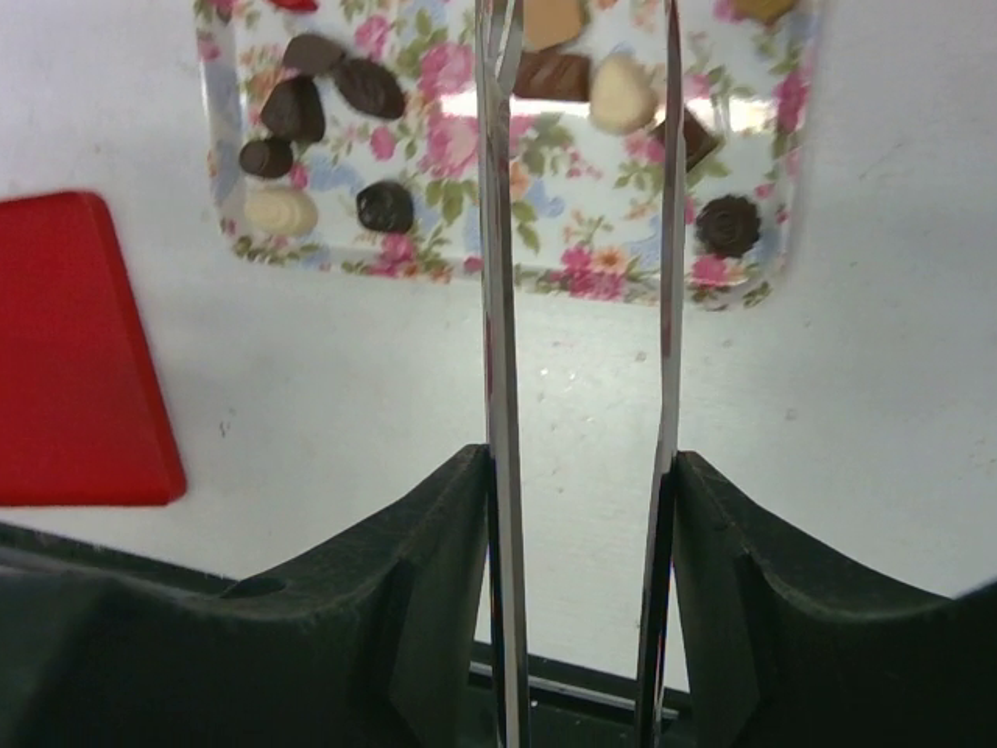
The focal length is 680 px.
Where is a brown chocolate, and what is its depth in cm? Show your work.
Pixel: (369, 89)
Endpoints: (353, 107), (388, 72)
Size in the image = sqrt((388 - 353)**2 + (107 - 72)**2) = 49 px
Actual size ~ 2.4 cm
Distance from the camera = focal length * actual size / size in the image = 680 * 2.4 / 49 = 33.3 cm
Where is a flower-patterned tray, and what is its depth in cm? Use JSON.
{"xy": [584, 172], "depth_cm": 32.0}
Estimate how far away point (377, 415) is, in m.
0.389
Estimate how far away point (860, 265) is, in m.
0.305
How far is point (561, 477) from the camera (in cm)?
37.1
